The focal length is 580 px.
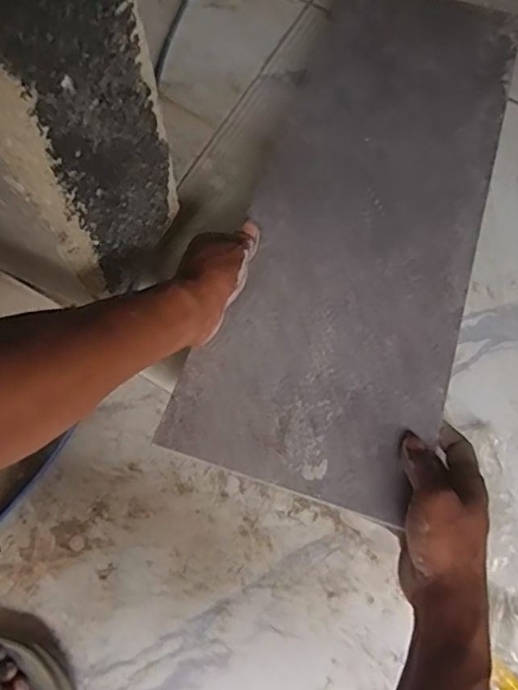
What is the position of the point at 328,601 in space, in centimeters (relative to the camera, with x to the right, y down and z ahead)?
(6.4, 23.4, 53.2)

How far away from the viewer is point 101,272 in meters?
0.461

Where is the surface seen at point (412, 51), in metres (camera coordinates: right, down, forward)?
(0.168, -0.321, 0.622)

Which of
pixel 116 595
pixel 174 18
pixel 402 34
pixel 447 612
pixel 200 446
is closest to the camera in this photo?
pixel 447 612

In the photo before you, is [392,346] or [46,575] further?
[46,575]

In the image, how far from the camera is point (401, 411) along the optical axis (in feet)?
1.500

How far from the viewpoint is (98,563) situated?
53.8 centimetres

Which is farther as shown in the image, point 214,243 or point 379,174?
point 379,174

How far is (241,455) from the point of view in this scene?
0.439m

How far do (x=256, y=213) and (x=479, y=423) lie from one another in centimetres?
29.6

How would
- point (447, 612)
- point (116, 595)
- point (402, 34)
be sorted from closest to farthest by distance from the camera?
point (447, 612), point (116, 595), point (402, 34)

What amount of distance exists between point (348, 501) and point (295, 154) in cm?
33.6

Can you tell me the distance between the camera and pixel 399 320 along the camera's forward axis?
0.490m

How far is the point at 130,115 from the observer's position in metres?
0.376

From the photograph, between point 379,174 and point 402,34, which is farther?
point 402,34

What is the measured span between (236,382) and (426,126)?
338 millimetres

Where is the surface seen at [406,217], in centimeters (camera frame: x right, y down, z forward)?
(13.8, -12.0, 53.7)

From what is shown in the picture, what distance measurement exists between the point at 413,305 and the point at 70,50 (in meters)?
0.329

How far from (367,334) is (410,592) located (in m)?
0.199

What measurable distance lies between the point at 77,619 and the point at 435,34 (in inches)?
27.60

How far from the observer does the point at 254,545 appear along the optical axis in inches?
21.43

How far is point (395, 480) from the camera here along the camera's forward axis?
431 mm

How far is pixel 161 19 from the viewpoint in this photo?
2.257 feet
